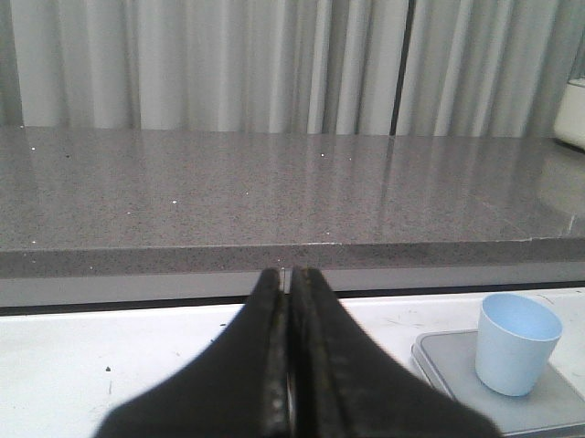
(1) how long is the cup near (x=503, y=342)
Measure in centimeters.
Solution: about 10.1cm
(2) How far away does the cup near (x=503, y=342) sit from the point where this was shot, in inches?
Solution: about 17.2in
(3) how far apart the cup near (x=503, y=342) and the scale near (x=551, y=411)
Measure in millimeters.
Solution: about 93mm
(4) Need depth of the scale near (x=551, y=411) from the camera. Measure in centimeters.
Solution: about 45.1cm
